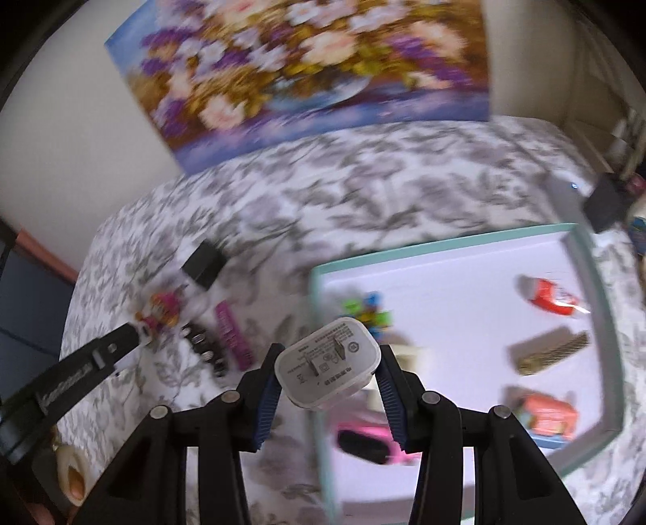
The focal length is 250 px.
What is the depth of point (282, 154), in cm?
35.4
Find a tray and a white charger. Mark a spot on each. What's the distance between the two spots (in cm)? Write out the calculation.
Tray: pixel (454, 301), depth ~ 19.7 cm
White charger: pixel (335, 362), depth ~ 9.8 cm
Offset in the image plane ~ 10.9 cm
Depth offset = 19.7 - 9.8 = 9.9 cm
Total distance = sqrt(offset in the image plane**2 + depth offset**2) = sqrt(10.9**2 + 9.9**2) = 14.7 cm
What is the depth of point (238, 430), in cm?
6.4
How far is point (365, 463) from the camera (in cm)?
16.2
